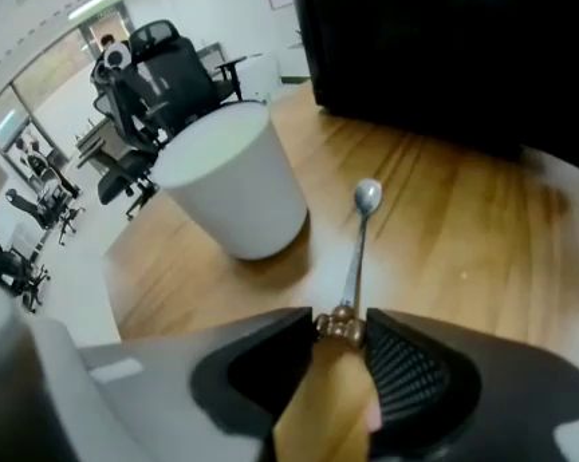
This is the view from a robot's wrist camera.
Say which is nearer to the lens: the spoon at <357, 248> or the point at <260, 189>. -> point at <260, 189>
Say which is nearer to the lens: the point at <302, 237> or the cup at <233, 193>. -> cup at <233, 193>
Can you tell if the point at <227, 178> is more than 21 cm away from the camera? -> No
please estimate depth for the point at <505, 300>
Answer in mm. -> 83
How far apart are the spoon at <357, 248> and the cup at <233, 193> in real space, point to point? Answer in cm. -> 9.3
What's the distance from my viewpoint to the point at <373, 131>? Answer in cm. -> 21.3
